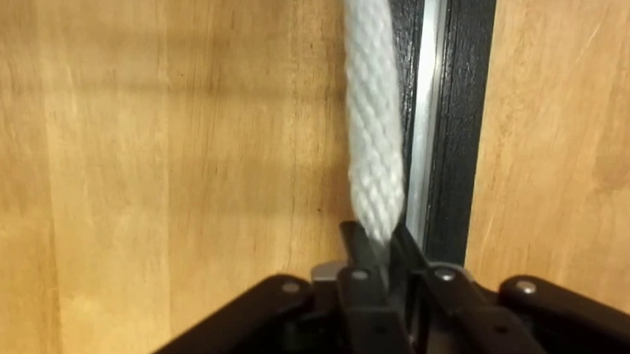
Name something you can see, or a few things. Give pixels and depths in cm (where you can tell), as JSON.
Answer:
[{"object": "groove", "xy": [429, 63], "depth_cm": 27.8}, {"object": "rope", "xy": [374, 95]}]

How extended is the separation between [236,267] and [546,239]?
0.771ft

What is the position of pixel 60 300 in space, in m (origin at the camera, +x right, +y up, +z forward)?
(-0.180, -0.087, 0.332)

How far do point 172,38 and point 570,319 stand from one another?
0.27 m

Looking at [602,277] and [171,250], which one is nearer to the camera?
[171,250]

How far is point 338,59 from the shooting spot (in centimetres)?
32.4

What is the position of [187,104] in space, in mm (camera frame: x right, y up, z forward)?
(-83, 47, 316)

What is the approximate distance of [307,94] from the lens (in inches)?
12.83

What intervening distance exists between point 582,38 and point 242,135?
24.0 centimetres

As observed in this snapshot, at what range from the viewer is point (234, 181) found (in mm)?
332

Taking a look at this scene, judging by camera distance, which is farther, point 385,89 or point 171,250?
point 171,250

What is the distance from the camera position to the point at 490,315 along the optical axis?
0.336 ft

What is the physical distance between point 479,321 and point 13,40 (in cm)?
31.2

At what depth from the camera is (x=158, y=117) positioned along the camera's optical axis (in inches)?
12.40

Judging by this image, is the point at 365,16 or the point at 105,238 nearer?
the point at 365,16

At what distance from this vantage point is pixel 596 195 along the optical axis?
0.38 m

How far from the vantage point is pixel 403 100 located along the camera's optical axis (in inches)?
10.96

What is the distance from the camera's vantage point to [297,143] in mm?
332
